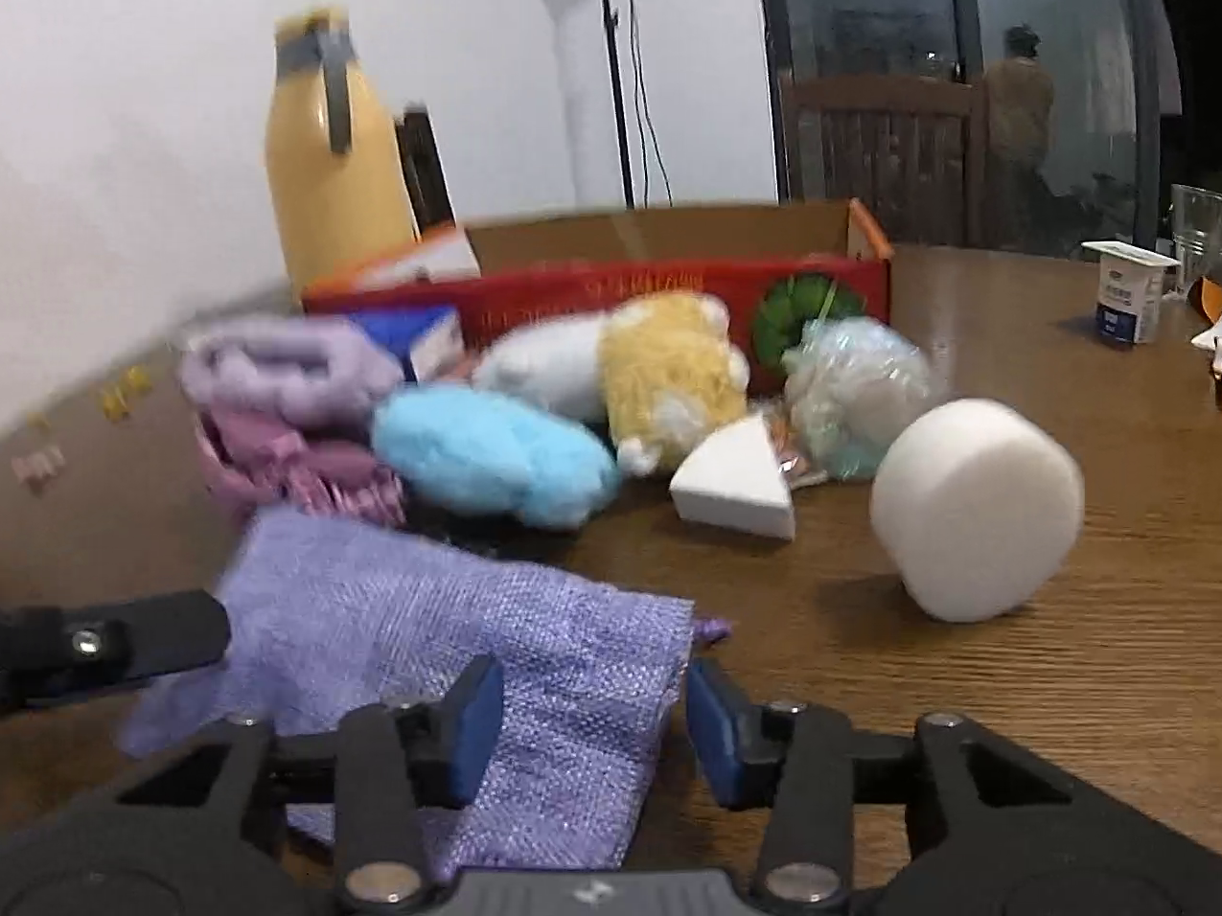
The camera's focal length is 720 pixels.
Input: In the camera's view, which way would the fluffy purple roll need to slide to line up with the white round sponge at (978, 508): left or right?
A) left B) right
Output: B
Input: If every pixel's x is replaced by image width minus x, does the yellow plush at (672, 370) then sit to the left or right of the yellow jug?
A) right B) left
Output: B
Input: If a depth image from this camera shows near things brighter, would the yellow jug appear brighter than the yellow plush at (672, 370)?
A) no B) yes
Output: A
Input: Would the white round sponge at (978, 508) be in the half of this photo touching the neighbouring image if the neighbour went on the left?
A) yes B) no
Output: B
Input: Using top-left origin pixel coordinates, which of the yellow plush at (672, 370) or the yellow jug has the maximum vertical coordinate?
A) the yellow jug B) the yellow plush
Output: B
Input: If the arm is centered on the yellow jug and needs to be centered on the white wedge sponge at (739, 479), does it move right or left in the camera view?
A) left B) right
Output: B
